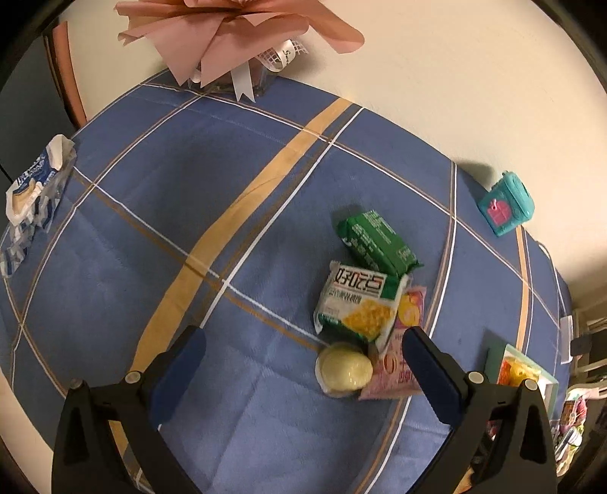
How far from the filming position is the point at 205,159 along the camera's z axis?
9.31 inches

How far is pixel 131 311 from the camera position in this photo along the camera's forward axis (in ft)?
0.532

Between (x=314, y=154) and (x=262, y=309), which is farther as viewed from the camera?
(x=314, y=154)

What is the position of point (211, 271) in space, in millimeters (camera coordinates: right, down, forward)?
(-80, 9, 191)

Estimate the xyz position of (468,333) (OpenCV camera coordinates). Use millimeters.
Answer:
(197, 86, 216)

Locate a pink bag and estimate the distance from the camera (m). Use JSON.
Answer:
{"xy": [398, 365], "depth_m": 0.161}

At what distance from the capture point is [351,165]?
27.2 cm

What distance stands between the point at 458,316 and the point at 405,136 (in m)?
0.299

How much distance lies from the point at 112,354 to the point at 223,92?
0.398 metres

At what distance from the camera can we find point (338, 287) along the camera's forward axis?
7.20 inches

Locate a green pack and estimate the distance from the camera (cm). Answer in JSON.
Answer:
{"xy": [378, 239], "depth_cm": 20.3}

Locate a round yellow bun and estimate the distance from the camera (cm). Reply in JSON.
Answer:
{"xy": [344, 369], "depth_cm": 15.2}

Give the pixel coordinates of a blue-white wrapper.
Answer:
(34,190)

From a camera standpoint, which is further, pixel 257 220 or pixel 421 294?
pixel 257 220

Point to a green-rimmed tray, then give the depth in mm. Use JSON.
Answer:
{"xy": [493, 352], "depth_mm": 203}

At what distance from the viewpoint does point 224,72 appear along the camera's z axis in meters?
0.186

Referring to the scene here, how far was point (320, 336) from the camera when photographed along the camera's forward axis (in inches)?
7.45

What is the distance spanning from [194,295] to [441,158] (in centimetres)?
42.8

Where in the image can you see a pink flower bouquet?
(235, 42)

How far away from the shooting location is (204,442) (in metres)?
0.134

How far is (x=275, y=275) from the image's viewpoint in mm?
202

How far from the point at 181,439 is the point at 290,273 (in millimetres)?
179

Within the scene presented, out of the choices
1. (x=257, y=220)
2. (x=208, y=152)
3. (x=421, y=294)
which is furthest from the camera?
(x=208, y=152)
